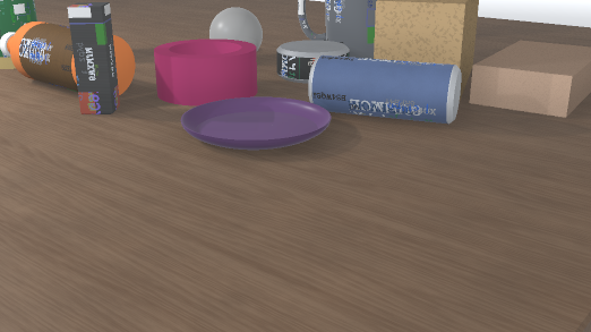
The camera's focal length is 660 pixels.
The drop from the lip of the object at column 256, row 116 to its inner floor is 1.1 cm.
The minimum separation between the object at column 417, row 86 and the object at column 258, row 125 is 0.5 cm.
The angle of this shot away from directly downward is 69°.
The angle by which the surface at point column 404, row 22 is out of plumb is 0°.
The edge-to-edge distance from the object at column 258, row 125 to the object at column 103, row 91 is 8.8 cm.
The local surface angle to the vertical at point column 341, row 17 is 2°.
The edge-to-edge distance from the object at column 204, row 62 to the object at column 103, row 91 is 4.3 cm.
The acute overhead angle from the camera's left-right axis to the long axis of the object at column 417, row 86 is 21°.
